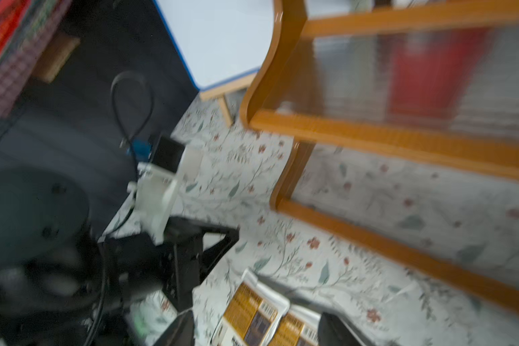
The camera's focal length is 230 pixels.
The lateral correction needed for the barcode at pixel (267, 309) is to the right.
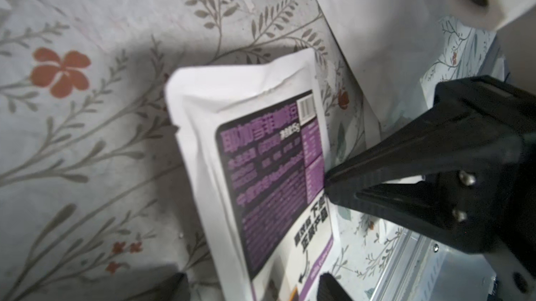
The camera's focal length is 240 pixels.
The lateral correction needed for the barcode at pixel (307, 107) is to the right.
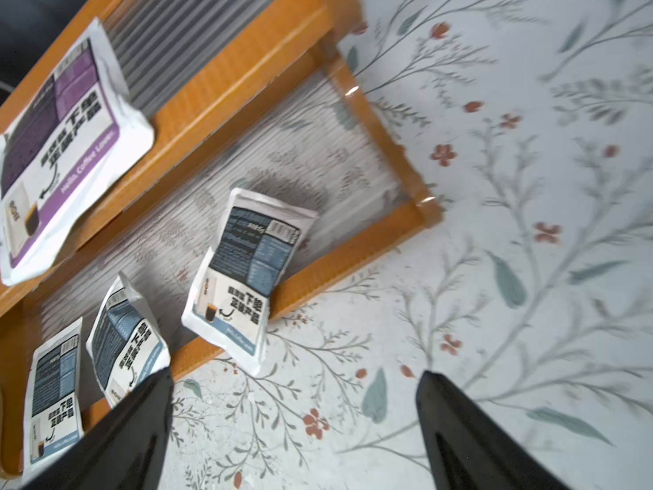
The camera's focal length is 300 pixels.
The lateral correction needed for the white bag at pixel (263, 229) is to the left.
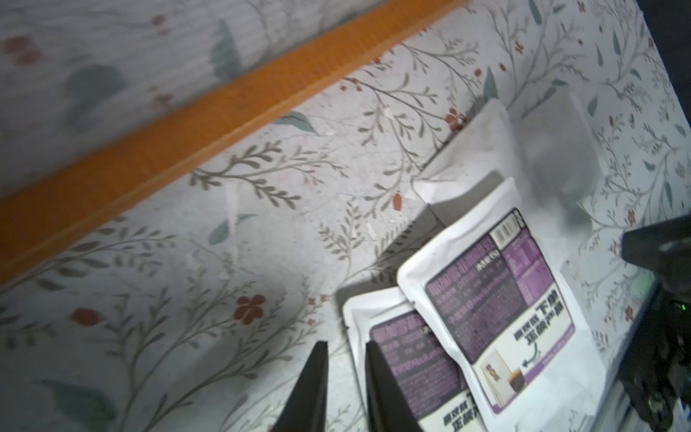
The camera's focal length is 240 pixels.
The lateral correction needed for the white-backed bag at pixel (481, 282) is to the right.
